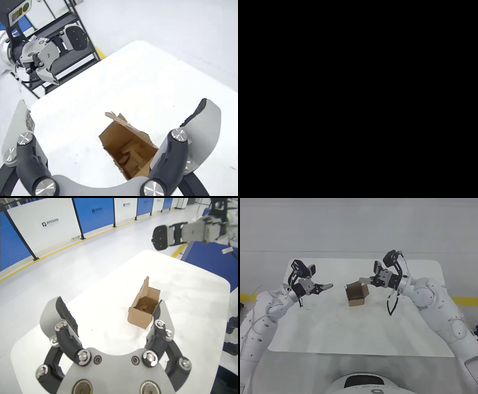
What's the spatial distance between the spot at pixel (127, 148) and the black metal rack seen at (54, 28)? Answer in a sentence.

The black metal rack seen at (54, 28) lies at a distance from the spot at pixel (127, 148) of about 49.7 inches.

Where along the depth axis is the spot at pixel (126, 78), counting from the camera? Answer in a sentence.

The distance between the camera and the spot at pixel (126, 78) comes out to 21.5 inches.

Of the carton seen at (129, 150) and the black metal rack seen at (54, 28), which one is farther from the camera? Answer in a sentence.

Of the pair the black metal rack seen at (54, 28) and the carton seen at (129, 150), the one farther out is the black metal rack.

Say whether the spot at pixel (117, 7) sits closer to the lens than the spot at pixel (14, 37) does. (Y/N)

N.

